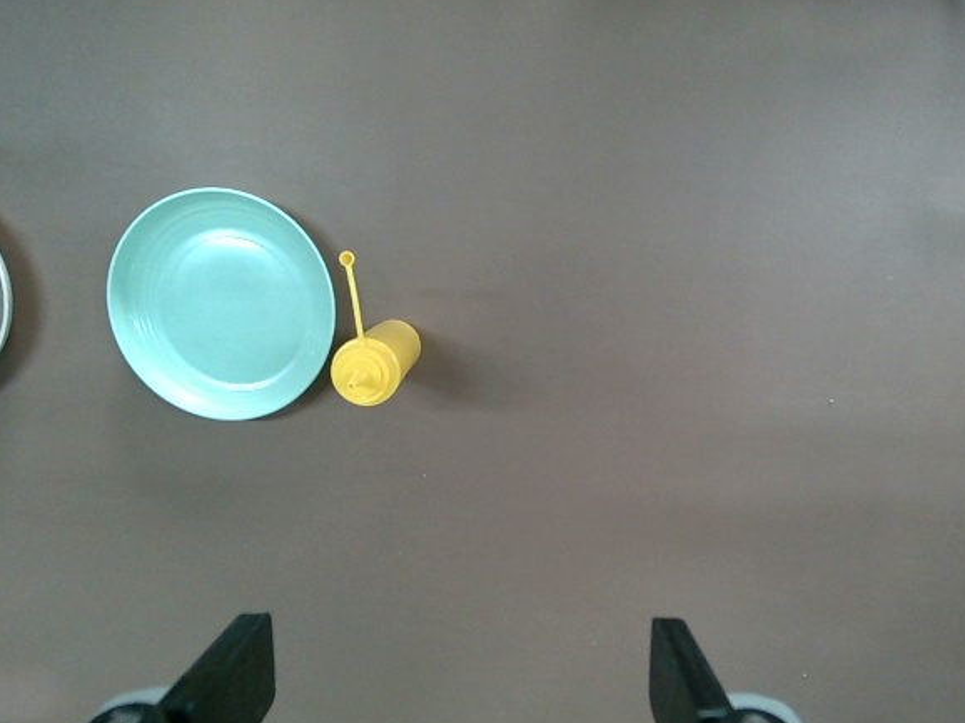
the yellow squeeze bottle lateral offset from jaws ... Left 0.080 m.
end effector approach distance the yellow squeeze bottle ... 0.275 m.
